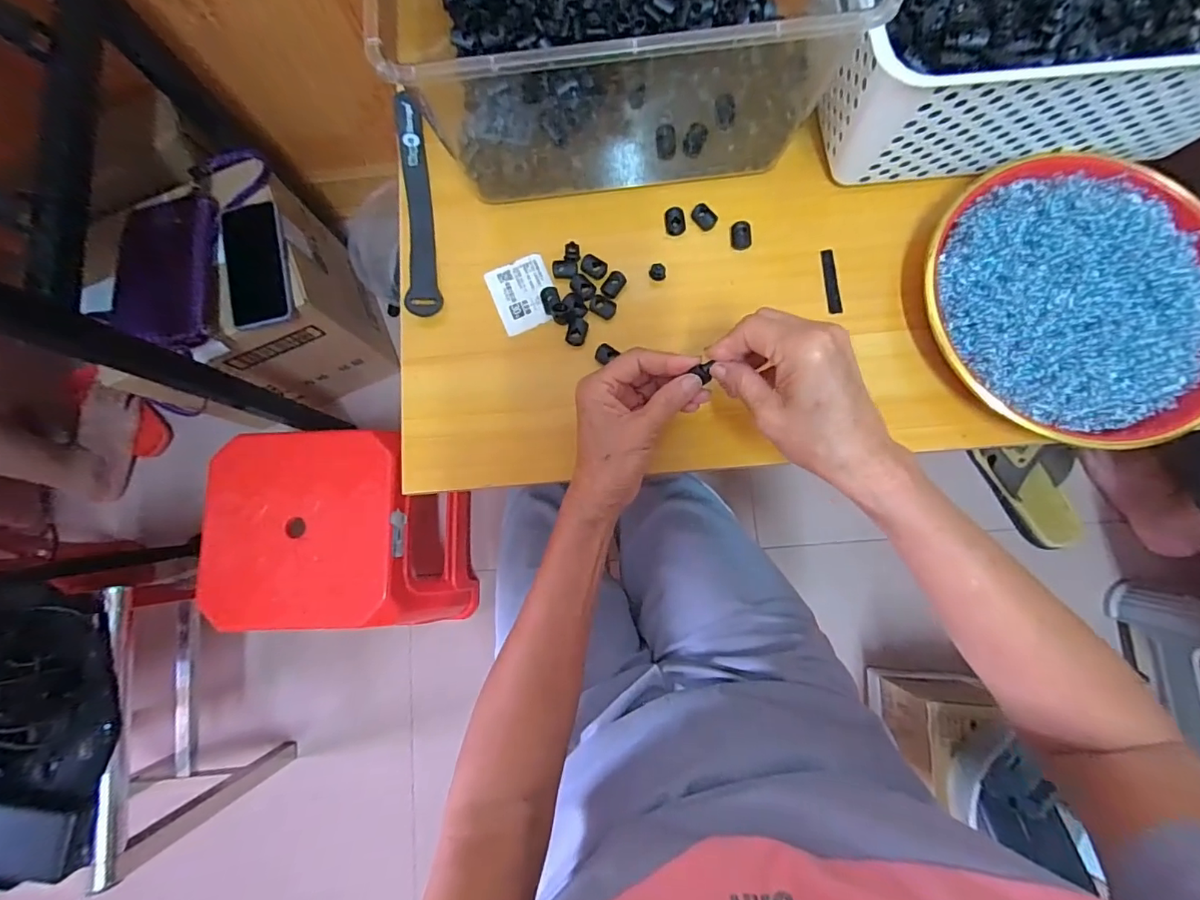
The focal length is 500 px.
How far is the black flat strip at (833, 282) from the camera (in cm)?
39.8
